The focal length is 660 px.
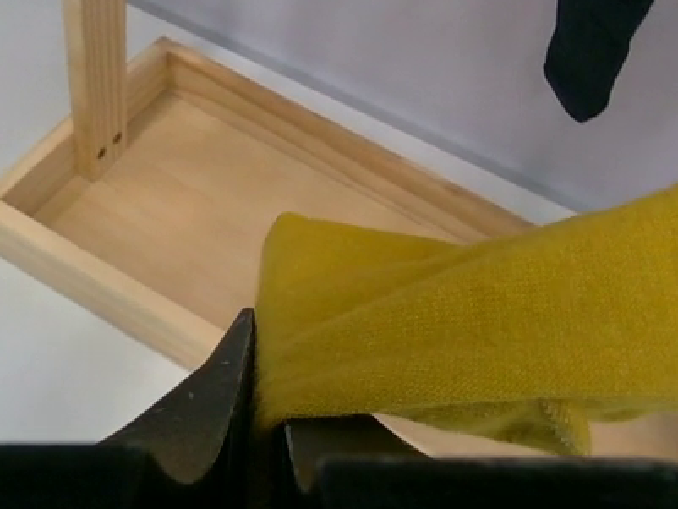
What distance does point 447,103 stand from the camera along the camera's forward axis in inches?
25.64

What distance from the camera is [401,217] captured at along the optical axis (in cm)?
57.9

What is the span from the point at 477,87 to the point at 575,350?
1.848ft

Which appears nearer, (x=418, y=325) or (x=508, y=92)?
(x=418, y=325)

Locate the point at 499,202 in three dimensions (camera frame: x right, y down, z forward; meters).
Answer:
(0.147, -0.049, 0.628)

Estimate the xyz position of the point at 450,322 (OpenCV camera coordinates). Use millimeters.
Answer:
(17, 10, 102)

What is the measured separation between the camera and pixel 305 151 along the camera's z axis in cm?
57.9

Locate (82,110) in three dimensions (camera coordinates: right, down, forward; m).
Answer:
(-0.186, -0.104, 0.462)

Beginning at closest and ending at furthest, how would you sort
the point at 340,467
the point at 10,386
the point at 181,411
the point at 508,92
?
the point at 340,467 → the point at 181,411 → the point at 10,386 → the point at 508,92

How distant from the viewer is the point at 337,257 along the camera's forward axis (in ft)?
0.48

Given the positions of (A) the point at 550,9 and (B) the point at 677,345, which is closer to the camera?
(B) the point at 677,345

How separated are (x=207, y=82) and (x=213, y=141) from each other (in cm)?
5.2

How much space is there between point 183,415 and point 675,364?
0.07m

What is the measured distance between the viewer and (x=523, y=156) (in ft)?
2.17

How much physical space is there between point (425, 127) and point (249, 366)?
59.4 cm

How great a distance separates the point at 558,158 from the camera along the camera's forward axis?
64.8cm

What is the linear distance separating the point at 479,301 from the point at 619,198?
0.61 metres

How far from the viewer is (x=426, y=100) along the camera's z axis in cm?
65.7

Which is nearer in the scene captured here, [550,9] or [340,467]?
[340,467]

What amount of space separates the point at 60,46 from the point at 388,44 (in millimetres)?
314

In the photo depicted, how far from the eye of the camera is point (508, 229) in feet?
1.81

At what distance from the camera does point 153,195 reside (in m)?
0.53

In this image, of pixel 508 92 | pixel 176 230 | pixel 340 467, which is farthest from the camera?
pixel 508 92
